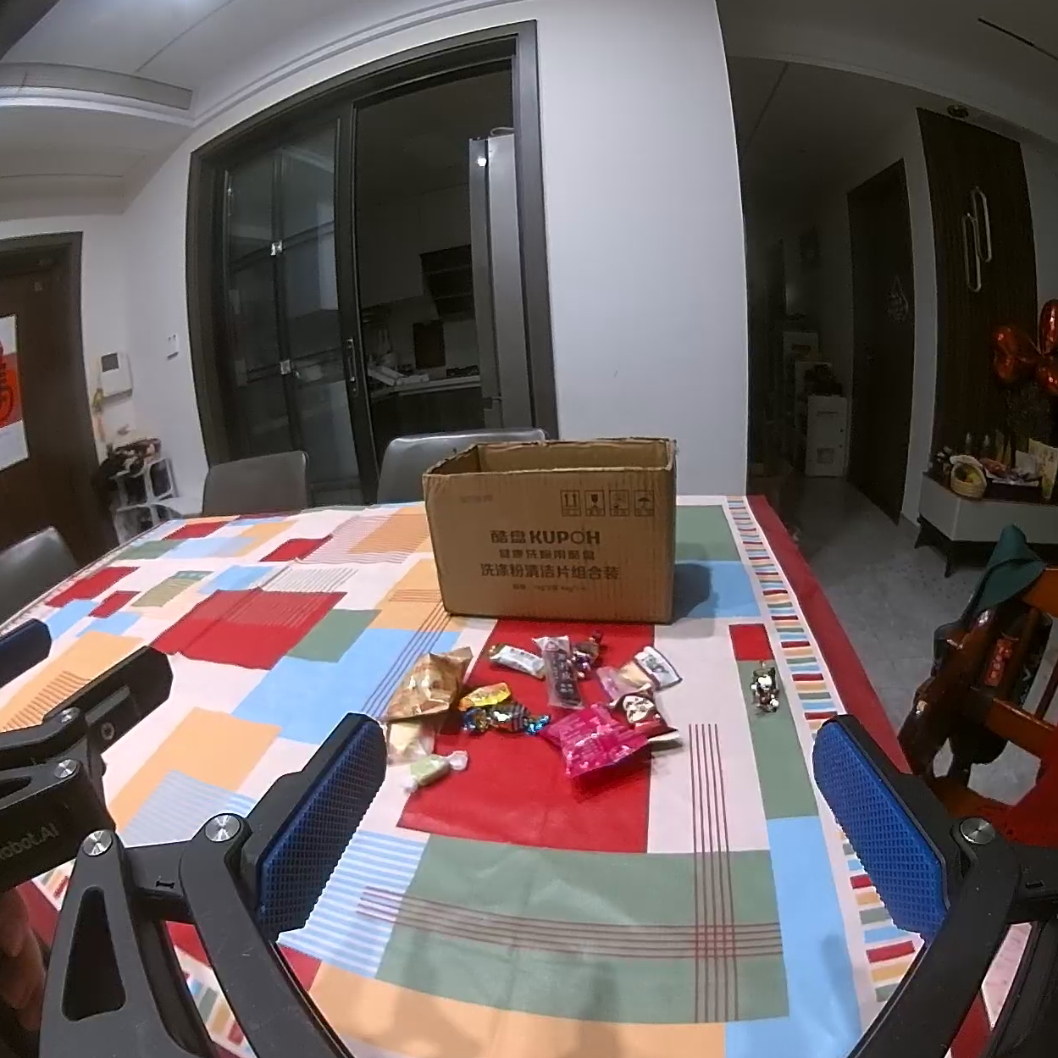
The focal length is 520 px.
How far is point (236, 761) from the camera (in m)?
0.319
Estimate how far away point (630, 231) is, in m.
1.319
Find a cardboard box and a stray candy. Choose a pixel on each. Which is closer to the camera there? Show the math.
Cardboard box: pixel (556, 530), depth ≈ 46.3 cm
Stray candy: pixel (434, 767), depth ≈ 32.0 cm
Compare the depths: 32.0 < 46.3
Closer to the camera: stray candy
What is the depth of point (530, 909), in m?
0.232
